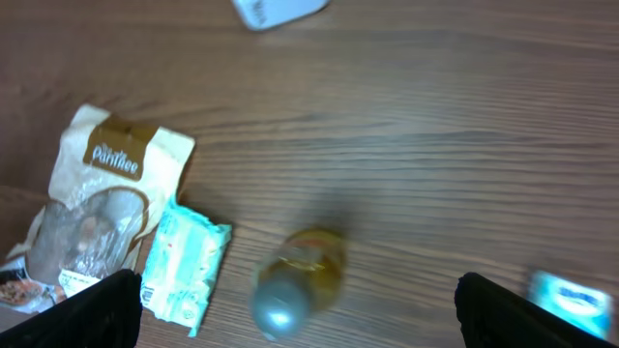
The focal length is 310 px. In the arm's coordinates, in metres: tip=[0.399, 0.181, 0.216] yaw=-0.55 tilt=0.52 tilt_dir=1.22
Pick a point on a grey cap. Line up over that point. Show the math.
Grey cap: pixel (282, 301)
Spot straight below the gripper: (333, 225)
Offset right in the picture ≈ -0.018 m
Offset up in the picture ≈ -0.022 m
Picture right, in the arm's axes = (cos(yaw), sin(yaw)) = (cos(-0.55), sin(-0.55)) = (0.853, -0.523)
Picture up, in the arm's axes = (-sin(yaw), cos(yaw)) = (0.523, 0.853)
Move = offset right × picture right + offset up × picture up = -0.018 × (0.853, -0.523) + (-0.022) × (0.523, 0.853) = (-0.027, -0.009) m
Goal = tip + move = (0.399, 0.181) + (-0.027, -0.009) = (0.372, 0.172) m
Length of the move = √((-0.027)² + (-0.009)²) = 0.028 m
Lined up before moving (within 0.02 m)? 0.028 ≥ 0.02, so no
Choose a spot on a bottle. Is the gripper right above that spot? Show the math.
Bottle: pixel (297, 276)
Spot straight below the gripper: (333, 225)
Offset right in the picture ≈ -0.013 m
Offset up in the picture ≈ -0.014 m
Picture right, in the arm's axes = (cos(yaw), sin(yaw)) = (cos(-0.55), sin(-0.55)) = (0.853, -0.523)
Picture up, in the arm's axes = (-sin(yaw), cos(yaw)) = (0.523, 0.853)
Move = offset right × picture right + offset up × picture up = -0.013 × (0.853, -0.523) + (-0.014) × (0.523, 0.853) = (-0.018, -0.005) m
Goal = tip + move = (0.399, 0.181) + (-0.018, -0.005) = (0.381, 0.176) m
Length of the move = √((-0.018)² + (-0.005)²) = 0.019 m
Lined up (within 0.02 m)? 0.019 < 0.02, so yes
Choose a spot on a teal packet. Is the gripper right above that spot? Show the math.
Teal packet: pixel (179, 276)
Spot straight below the gripper: (333, 225)
Offset right in the picture ≈ -0.153 m
Offset up in the picture ≈ -0.051 m
Picture right, in the arm's axes = (cos(yaw), sin(yaw)) = (cos(-0.55), sin(-0.55)) = (0.853, -0.523)
Picture up, in the arm's axes = (-sin(yaw), cos(yaw)) = (0.523, 0.853)
Move = offset right × picture right + offset up × picture up = -0.153 × (0.853, -0.523) + (-0.051) × (0.523, 0.853) = (-0.157, 0.037) m
Goal = tip + move = (0.399, 0.181) + (-0.157, 0.037) = (0.242, 0.218) m
Length of the move = √((-0.157)² + 0.037²) = 0.161 m
Lined up (within 0.02 m)? 0.161 ≥ 0.02, so no
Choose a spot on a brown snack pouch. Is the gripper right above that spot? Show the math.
Brown snack pouch: pixel (121, 159)
Spot straight below the gripper: (333, 225)
Offset right in the picture ≈ -0.228 m
Offset up in the picture ≈ 0.068 m
Picture right, in the arm's axes = (cos(yaw), sin(yaw)) = (cos(-0.55), sin(-0.55)) = (0.853, -0.523)
Picture up, in the arm's axes = (-sin(yaw), cos(yaw)) = (0.523, 0.853)
Move = offset right × picture right + offset up × picture up = -0.228 × (0.853, -0.523) + 0.068 × (0.523, 0.853) = (-0.159, 0.177) m
Goal = tip + move = (0.399, 0.181) + (-0.159, 0.177) = (0.240, 0.358) m
Length of the move = √((-0.159)² + 0.177²) = 0.238 m
Lined up (within 0.02 m)? 0.238 ≥ 0.02, so no
